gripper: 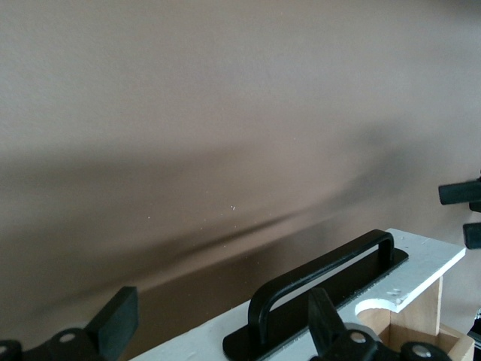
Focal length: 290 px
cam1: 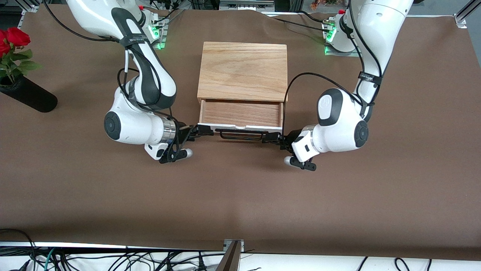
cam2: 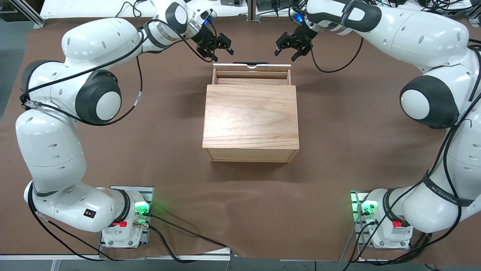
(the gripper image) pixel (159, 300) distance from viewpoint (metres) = 0.288
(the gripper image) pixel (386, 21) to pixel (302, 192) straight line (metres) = 0.292
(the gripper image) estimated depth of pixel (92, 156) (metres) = 0.234
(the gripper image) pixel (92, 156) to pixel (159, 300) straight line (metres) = 0.154
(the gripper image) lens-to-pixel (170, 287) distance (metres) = 0.293
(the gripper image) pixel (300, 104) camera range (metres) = 0.360
